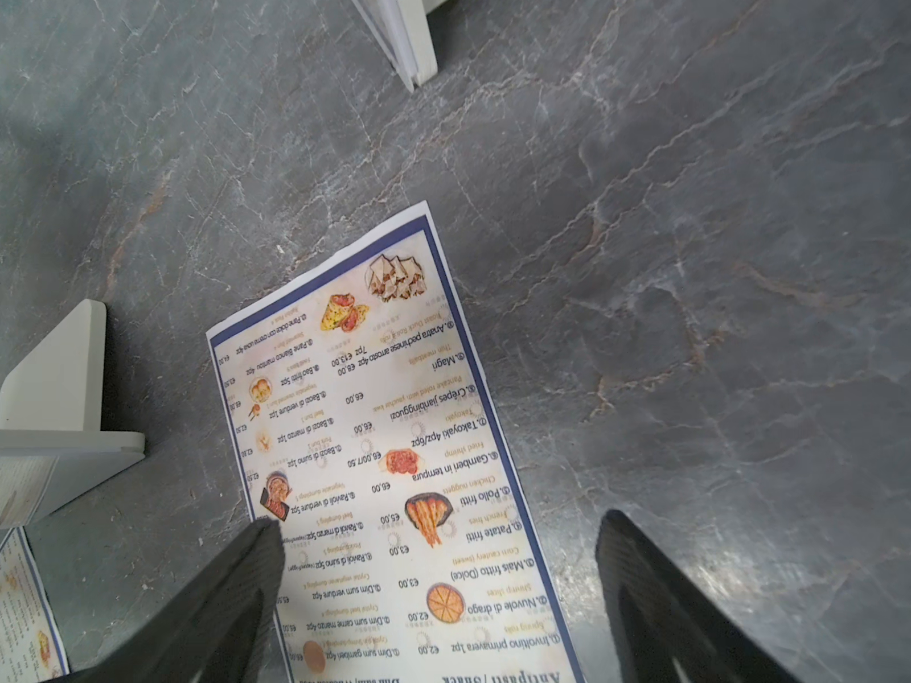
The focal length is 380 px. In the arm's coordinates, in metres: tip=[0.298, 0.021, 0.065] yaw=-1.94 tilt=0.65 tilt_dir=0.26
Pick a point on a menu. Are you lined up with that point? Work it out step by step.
Menu: pixel (372, 456)
Going straight down, the gripper lands at: (497, 478)
Gap right in the image ≈ -0.056 m
Gap up in the image ≈ 0.002 m
Image right, in the arm's axes = (cos(yaw), sin(yaw)) = (cos(-1.94), sin(-1.94)) = (-0.361, -0.933)
Image up, in the arm's axes = (-sin(yaw), cos(yaw)) = (0.933, -0.361)
Move = gap right · image right + gap up · image up = -0.056 · (-0.361, -0.933) + 0.002 · (0.933, -0.361) = (0.022, 0.052) m
New position = tip + move = (0.298, 0.021) + (0.022, 0.052) = (0.320, 0.073) m
Length of the move = √(0.022² + 0.052²) = 0.056 m
Lined up (within 0.02 m)? 0.056 ≥ 0.02, so no
